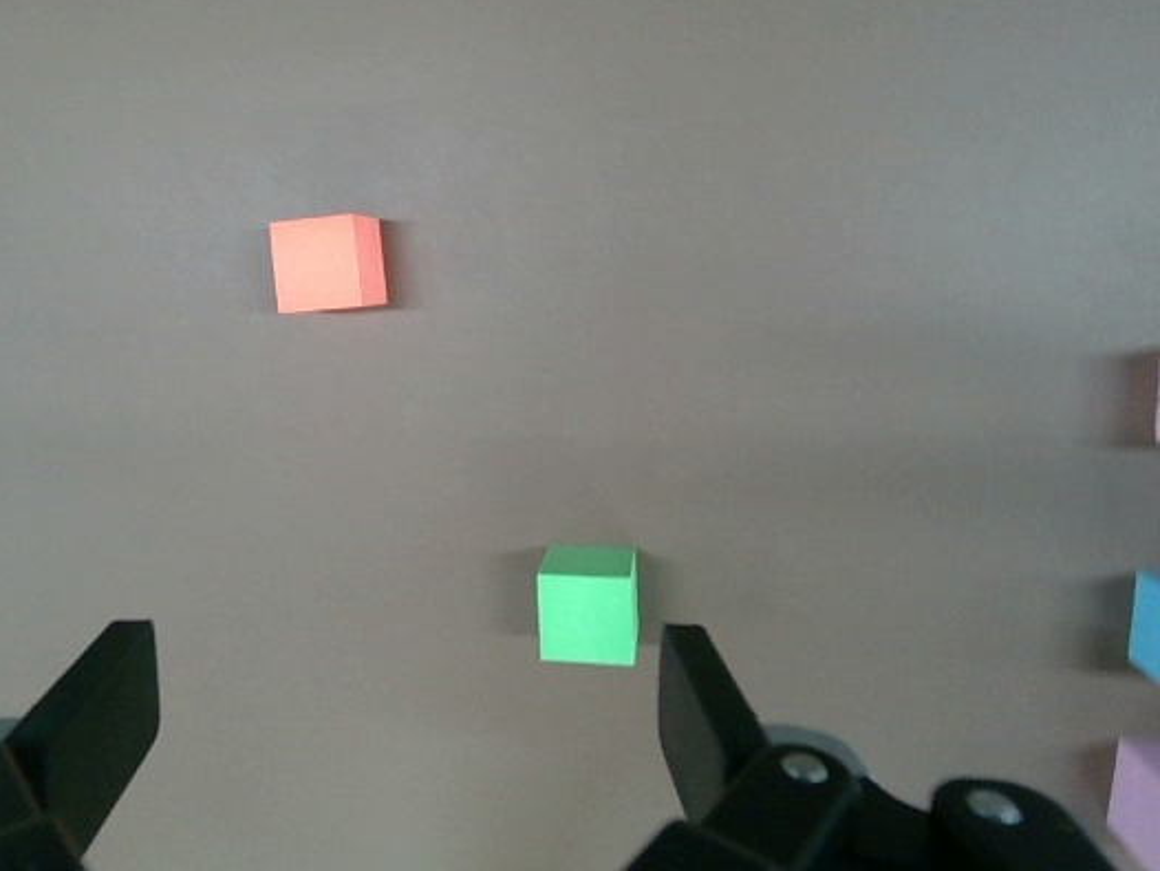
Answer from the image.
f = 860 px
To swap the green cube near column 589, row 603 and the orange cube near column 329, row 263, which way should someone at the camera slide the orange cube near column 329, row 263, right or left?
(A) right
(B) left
(A) right
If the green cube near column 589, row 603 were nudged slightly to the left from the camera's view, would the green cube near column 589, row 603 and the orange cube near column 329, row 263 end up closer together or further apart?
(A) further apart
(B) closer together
(B) closer together
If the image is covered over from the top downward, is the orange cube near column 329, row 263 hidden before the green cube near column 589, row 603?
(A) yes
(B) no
(A) yes
